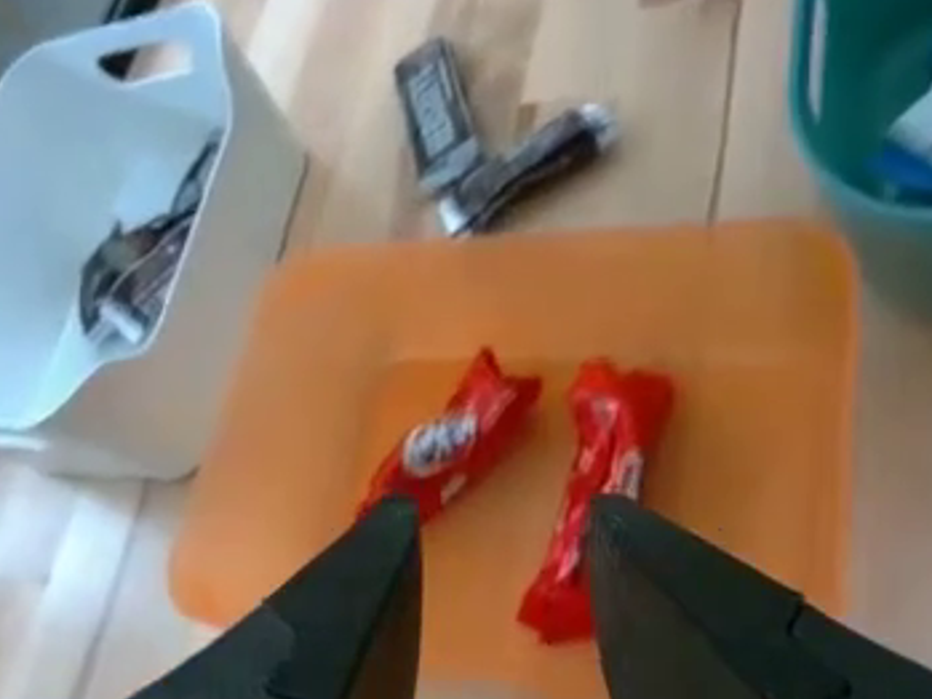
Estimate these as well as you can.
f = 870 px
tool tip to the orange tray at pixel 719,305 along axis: 15.1 centimeters
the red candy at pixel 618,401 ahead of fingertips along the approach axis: 15.0 centimeters
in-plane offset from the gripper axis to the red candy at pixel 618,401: right by 4.8 centimeters, then down by 4.2 centimeters
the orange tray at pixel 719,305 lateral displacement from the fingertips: right by 7.6 centimeters
